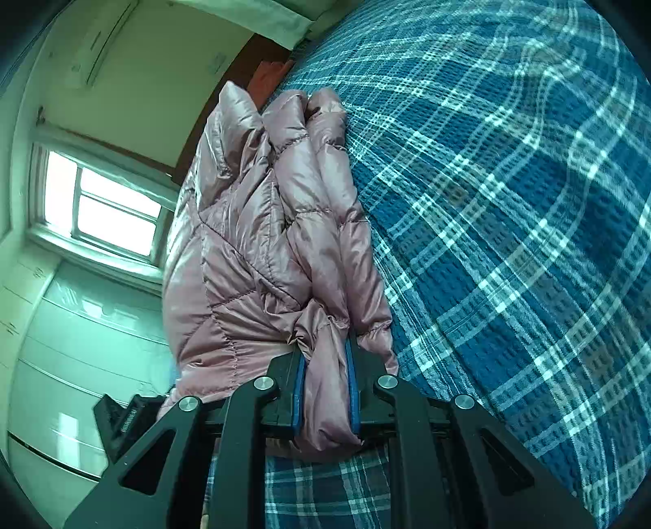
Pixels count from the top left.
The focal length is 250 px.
Query: What's the camera's distance to the surface at [349, 138] in cm? No need to be exact. Spell it out.
Result: Twenty centimetres.
Query: Compare the depth of the surface at [143, 362] and the surface at [471, 319]; which is closer to the camera?
Result: The surface at [471, 319].
Query: distance from camera to the surface at [292, 64] in cm? No need to be exact. Spell it out.
Result: One hundred one centimetres.
Query: What's the spatial distance between the surface at [143, 362] and the surface at [472, 307] in cm? No need to be exact. Spell it out.
Result: Two hundred thirty-eight centimetres.
Query: What's the distance between the surface at [503, 123] and the surface at [292, 64] in cm? No need to be exact. Spell it out.
Result: One hundred forty-four centimetres.
Query: Estimate depth: the surface at [472, 307]. Measure in cm. No need to be exact. Spell it out.
Result: Nine centimetres.
Query: Where along the depth axis is the surface at [240, 77], counting from the camera in cm? No need to be exact. Spell it out.
Result: One hundred twenty-two centimetres.
Query: Tell me how far into the scene the surface at [503, 123] sits, measured from the camera. Measure in cm. No need to be exact. Spell it out.
Result: Eight centimetres.
